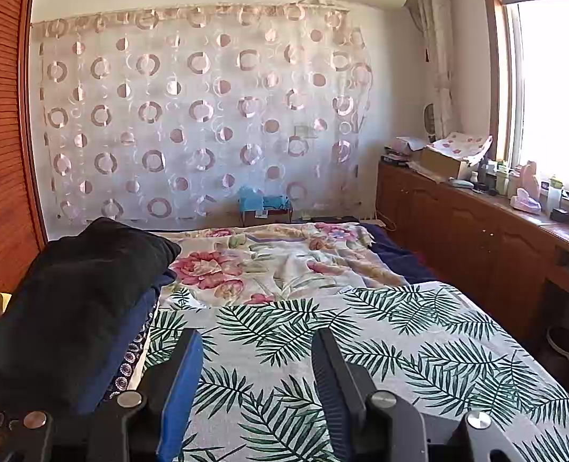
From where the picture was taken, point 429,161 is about 186.6 centimeters away.
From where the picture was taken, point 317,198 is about 226.9 centimeters away.
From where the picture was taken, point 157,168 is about 194.5 centimeters away.
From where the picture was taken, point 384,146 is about 228.4 centimeters away.
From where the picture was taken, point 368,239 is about 145.8 centimeters away.
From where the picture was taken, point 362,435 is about 6.4 centimeters away.
